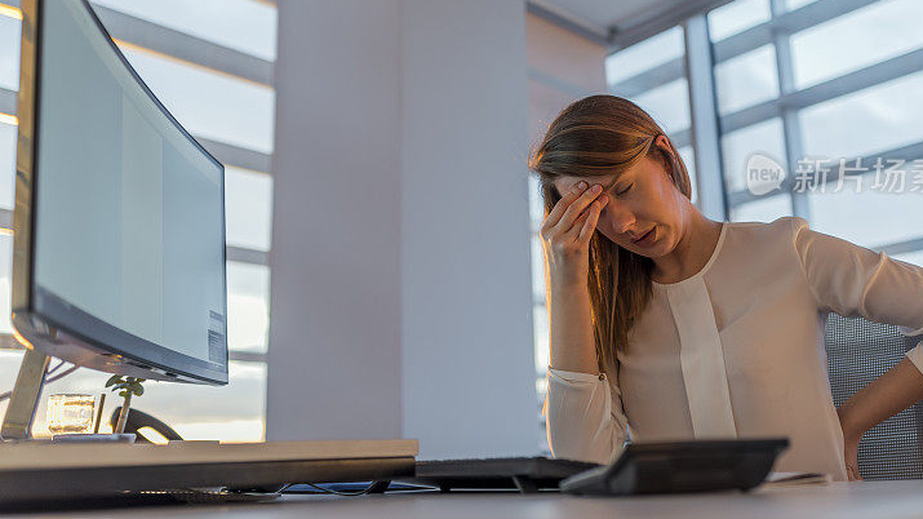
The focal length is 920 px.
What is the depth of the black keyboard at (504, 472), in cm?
78.6
